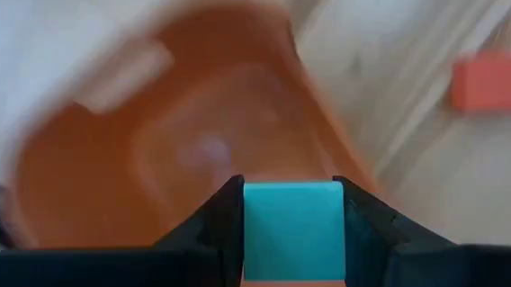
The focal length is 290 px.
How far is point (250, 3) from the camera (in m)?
0.17
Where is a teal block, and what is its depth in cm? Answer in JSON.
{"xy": [293, 228], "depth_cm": 8.7}
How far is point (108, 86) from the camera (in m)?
0.19
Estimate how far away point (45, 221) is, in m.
0.22
